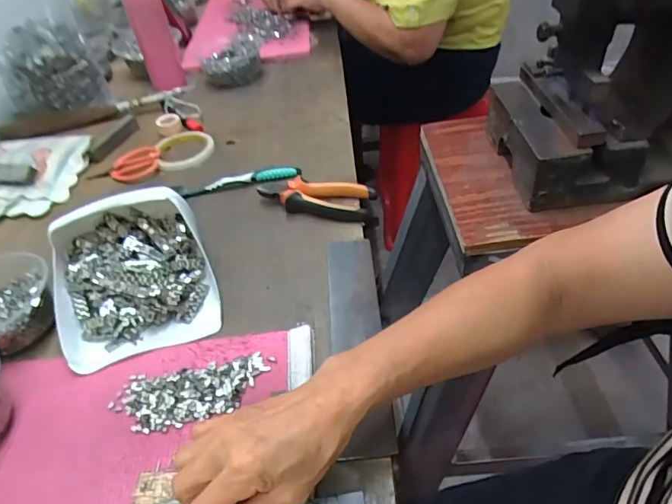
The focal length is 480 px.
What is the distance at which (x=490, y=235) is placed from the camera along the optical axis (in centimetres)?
59.0

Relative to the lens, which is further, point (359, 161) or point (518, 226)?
point (359, 161)

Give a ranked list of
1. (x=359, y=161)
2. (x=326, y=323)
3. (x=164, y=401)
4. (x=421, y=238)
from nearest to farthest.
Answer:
(x=164, y=401), (x=326, y=323), (x=421, y=238), (x=359, y=161)

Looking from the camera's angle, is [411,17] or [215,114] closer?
[215,114]

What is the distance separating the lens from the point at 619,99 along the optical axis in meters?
0.549

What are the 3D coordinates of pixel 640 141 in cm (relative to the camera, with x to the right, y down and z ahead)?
(35.4, -12.8, 55.7)

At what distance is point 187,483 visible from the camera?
30.9 cm

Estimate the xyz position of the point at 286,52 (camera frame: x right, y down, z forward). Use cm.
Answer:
(-10.3, -41.7, 100.6)

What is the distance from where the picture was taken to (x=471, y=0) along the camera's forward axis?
104.1 centimetres

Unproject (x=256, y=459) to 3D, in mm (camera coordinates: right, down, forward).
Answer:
(-49, 128, 296)

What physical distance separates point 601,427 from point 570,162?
0.764 metres

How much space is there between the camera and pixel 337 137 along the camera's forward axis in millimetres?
752

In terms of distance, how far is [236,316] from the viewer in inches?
19.30

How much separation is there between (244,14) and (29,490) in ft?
3.668

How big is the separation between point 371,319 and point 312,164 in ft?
1.121

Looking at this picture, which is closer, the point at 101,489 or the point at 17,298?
the point at 101,489

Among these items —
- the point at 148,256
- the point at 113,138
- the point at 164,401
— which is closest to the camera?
the point at 164,401

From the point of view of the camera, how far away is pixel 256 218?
23.58 inches

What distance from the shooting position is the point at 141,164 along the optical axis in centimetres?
72.8

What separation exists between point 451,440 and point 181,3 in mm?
1210

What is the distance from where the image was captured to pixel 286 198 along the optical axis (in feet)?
1.984

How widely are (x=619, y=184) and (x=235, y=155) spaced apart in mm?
538

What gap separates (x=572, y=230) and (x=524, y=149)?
0.262m
